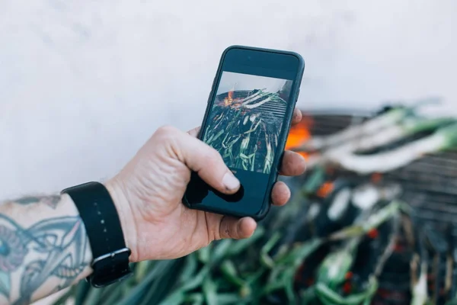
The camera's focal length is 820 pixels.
(1) Please check if the black smartphone's width goes beyond 11 cm. True or false?
Solution: False.
(2) How long is the black smartphone (centimeters)? Reply in plain English.
Solution: About 14.0 cm.
(3) What depth would a depth sensor at the camera report for the black smartphone (centimeters)? Reply in plain English.
Solution: The depth is 67.6 cm.
(4) What's the range from the camera to the black wristwatch (centimeters)? Reply in plain English.
Solution: Maybe 64.0 cm.
